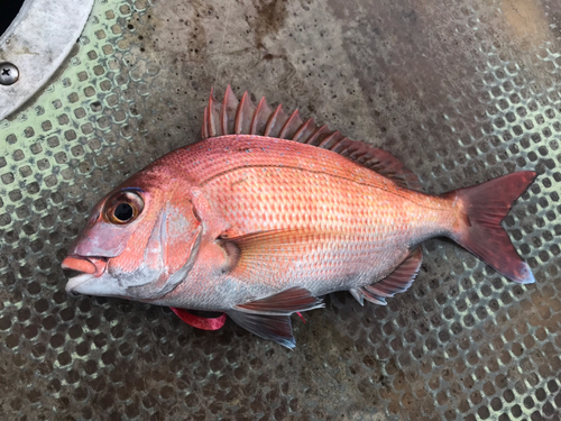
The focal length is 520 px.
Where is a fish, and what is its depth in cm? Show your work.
Location: (277, 225)
Opposite edges: (79, 235), (509, 208)
Size in the image = sqrt((509 - 79)^2 + (235 - 208)^2) = 431 px
Physical size ≈ 29.0 cm
Distance = focal length * physical size / size in the image = 520 * 29.0 / 431 = 35.0 cm
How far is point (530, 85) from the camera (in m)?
0.491
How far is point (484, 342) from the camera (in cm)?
43.2
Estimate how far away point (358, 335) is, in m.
0.417
